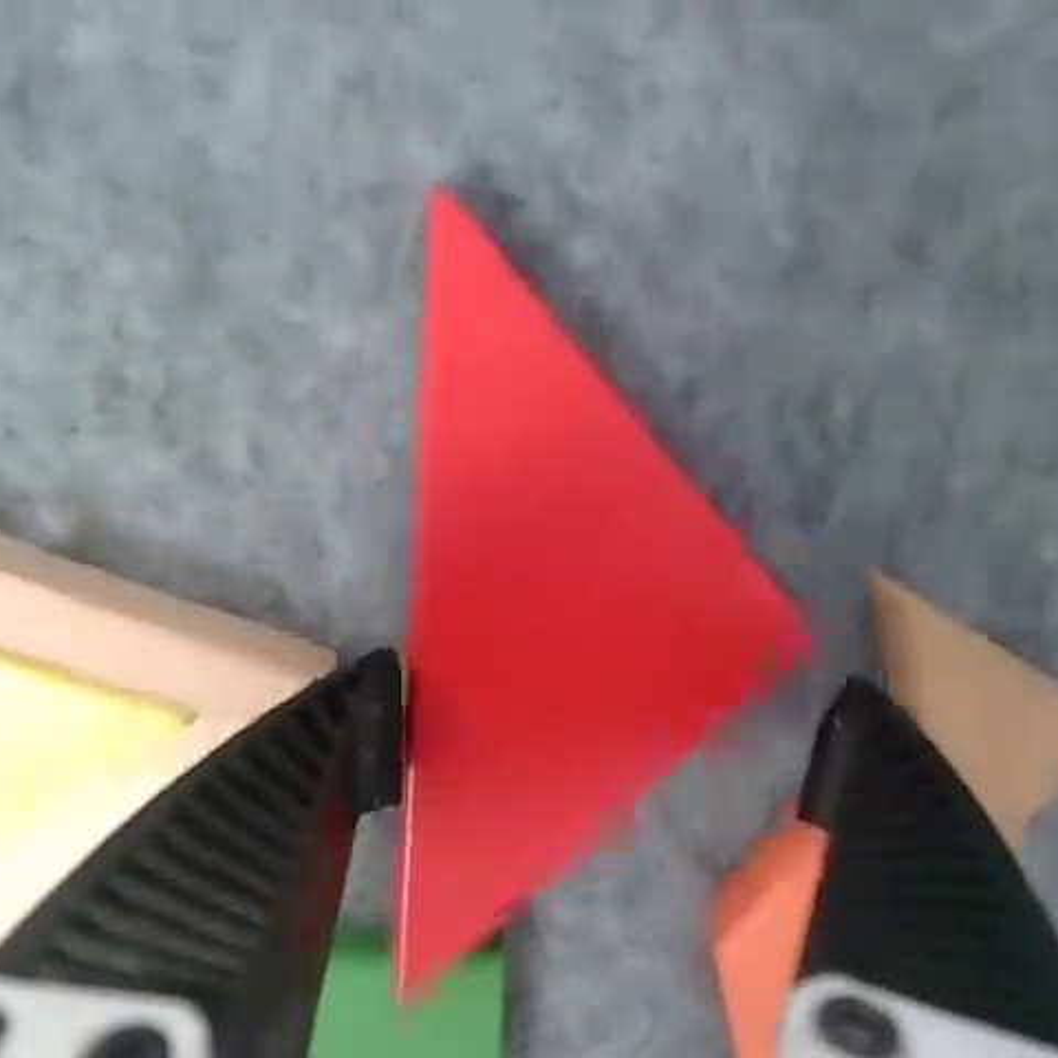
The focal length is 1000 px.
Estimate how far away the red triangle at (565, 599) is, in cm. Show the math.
Real size ≈ 4.5 cm
Edges: (410, 594), (795, 607)
Apparent size = √((795 − 410)² + (607 − 594)²) = 385 px
Distance = focal length × real size / apparent size = 1000 × 4.5 / 385 = 11.7 cm
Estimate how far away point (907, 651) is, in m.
0.12
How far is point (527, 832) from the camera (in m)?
0.12
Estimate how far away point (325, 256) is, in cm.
11.5
